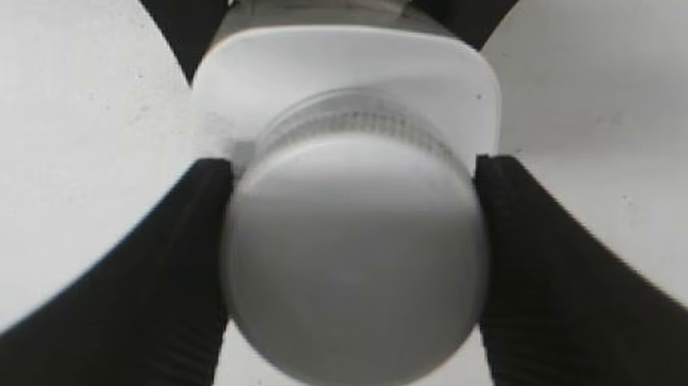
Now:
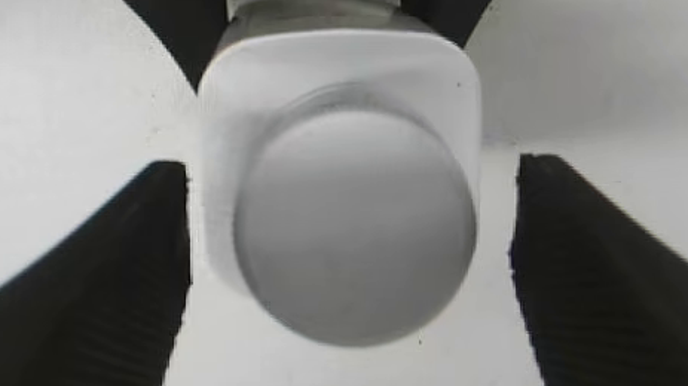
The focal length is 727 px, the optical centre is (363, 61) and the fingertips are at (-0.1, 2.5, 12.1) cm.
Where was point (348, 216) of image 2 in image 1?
[347, 247]
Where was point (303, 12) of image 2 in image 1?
[312, 2]
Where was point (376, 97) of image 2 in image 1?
[390, 106]
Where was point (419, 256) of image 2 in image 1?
[422, 298]
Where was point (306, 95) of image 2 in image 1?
[313, 98]
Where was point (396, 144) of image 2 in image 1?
[409, 168]
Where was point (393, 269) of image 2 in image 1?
[391, 312]
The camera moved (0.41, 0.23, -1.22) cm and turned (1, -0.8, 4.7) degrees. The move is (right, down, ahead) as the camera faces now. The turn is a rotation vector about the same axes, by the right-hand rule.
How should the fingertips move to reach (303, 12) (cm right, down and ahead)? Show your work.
In image 1: (312, 2)
Lens distortion: small
Without the rotation = (312, 2) rotated by (-1, 0.8, -4.7) degrees = (318, 19)
Parallax in x = 318 - 303 = 15 px
Pixels from centre = 318 - 363 = -45 px
Depth = (focal length * move right - pixels from centre * move ahead) / parallax = (727 * 0.41 - (-45) * (-1.22)) / 15 = (298.07 - 54.9) / 15 = 243.17 / 15 = 16.2 cm
Right of the camera = (x - centre x) * depth / focal length = (303 - 363) * 16.2 / 727 = -1.3 cm
Down from the camera = (y - centre y) * depth / focal length = (12 - 61) * 16.2 / 727 = -1.1 cm
From the fingertips = (right, down, depth) - fingertips = (-1.3, -1.1, 16.2) - (-0.1, 2.5, 12.1) = (-1.2, -3.6, 4.1) cm
Between the fingers? no
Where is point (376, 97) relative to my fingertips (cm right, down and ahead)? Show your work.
In image 1: (390, 106)
Lens distortion: small
Without the rotation = (390, 106) rotated by (-1, 0.8, -4.7) degrees = (404, 116)
Parallax in x = 404 - 376 = 28 px
Pixels from centre = 404 - 363 = 41 px
Depth = (focal length * move right - pixels from centre * move ahead) / parallax = (727 * 0.41 - 41 * (-1.22)) / 28 = (298.07 - (-50.02)) / 28 = 348.09 / 28 = 12.4 cm
Right of the camera = (x - centre x) * depth / focal length = (376 - 363) * 12.4 / 727 = 0.2 cm
Down from the camera = (y - centre y) * depth / focal length = (97 - 61) * 12.4 / 727 = 0.6 cm
From the fingertips = (right, down, depth) - fingertips = (0.2, 0.6, 12.4) - (-0.1, 2.5, 12.1) = (0.3, -1.9, 0.3) cm
Between the fingers? maybe
